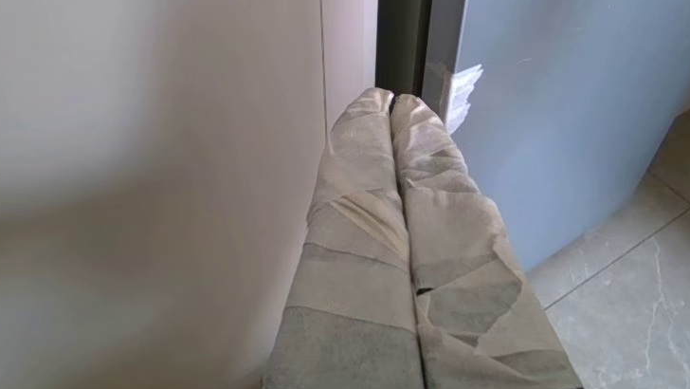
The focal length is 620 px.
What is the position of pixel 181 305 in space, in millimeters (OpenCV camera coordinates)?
(-194, 130, 737)

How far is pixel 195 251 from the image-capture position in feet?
2.24

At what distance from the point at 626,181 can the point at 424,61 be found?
2.295 feet

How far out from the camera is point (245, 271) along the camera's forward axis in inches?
30.42

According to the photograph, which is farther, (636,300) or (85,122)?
(636,300)

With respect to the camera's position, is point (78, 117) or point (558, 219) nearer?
point (78, 117)

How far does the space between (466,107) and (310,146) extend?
173 mm

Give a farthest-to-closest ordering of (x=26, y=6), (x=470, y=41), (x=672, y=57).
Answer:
(x=672, y=57), (x=470, y=41), (x=26, y=6)

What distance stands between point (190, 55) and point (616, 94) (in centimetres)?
62.8

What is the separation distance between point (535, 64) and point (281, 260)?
390mm

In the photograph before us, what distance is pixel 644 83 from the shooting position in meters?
0.90

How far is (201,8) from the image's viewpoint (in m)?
0.48

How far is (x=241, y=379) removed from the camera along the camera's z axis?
0.98m

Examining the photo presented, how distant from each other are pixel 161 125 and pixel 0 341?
268mm

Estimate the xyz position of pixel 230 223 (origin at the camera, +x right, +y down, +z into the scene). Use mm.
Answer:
(-127, 31, 687)

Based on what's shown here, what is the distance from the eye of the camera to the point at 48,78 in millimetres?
439

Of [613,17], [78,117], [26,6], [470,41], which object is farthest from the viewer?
[613,17]

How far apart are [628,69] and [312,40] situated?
0.49 m

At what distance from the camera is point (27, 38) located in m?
0.41

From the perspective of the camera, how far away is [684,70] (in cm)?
96.3

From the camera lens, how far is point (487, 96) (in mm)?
668

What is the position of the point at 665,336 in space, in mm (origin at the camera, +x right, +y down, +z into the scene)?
(583, 257, 1157)

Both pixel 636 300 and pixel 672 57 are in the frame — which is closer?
pixel 672 57
